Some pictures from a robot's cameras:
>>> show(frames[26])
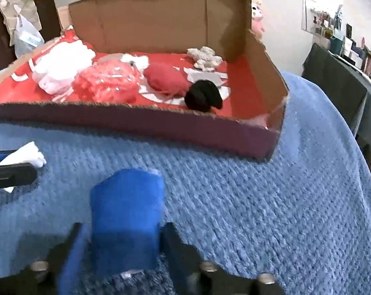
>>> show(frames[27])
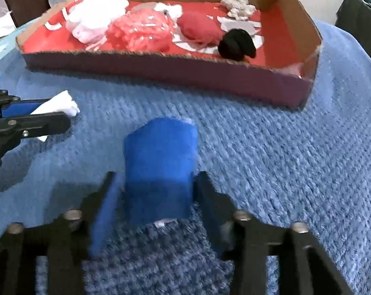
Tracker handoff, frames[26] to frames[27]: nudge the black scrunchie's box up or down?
up
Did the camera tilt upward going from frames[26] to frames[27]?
no
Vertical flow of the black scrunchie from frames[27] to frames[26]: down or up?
down
